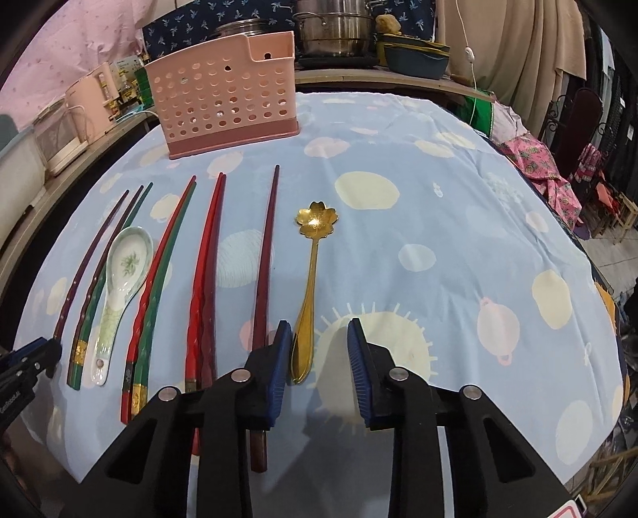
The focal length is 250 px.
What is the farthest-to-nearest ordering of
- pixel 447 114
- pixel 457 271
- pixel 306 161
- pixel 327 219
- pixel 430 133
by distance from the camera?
pixel 447 114 > pixel 430 133 > pixel 306 161 > pixel 327 219 > pixel 457 271

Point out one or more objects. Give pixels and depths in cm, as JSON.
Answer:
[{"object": "gold flower-shaped spoon", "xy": [312, 287], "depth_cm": 14.1}, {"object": "table", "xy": [438, 199], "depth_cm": 18.6}]

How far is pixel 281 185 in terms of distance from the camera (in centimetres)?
20.4

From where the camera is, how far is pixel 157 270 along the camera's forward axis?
0.495ft

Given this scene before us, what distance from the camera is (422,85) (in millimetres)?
511

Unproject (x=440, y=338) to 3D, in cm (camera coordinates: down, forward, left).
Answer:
(3.8, 11.8, -6.4)

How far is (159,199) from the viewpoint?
0.212 meters

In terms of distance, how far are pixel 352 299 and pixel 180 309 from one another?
10.5cm

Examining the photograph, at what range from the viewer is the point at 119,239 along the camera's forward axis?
137mm

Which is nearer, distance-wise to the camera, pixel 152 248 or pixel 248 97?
pixel 152 248

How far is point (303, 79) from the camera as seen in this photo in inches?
20.23

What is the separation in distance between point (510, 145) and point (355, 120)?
0.714 metres

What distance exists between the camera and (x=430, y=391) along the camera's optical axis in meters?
0.066

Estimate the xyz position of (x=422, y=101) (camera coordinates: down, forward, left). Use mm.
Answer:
(-370, 423, -227)

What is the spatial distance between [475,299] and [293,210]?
0.464 ft

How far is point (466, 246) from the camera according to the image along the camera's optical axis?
15.4cm

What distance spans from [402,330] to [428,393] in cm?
5.9

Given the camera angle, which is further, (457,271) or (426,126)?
(426,126)
